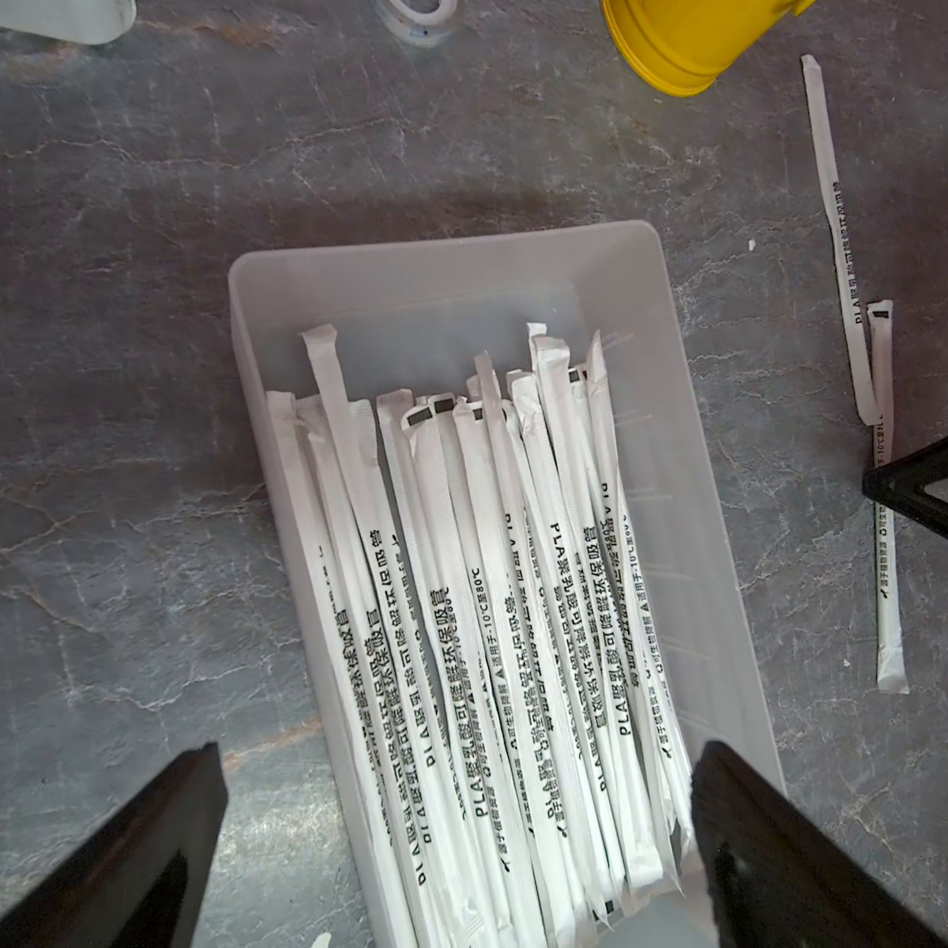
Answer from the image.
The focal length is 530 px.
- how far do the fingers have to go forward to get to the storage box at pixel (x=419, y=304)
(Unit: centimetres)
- 18.5 cm
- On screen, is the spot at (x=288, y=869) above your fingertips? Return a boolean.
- false
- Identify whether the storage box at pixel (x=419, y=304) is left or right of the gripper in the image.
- left
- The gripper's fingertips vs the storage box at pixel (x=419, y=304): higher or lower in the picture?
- lower
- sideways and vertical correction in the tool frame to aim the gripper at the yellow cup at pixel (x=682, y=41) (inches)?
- right by 4.9 in, up by 6.0 in
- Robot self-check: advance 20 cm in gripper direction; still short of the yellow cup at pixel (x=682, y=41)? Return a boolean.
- true
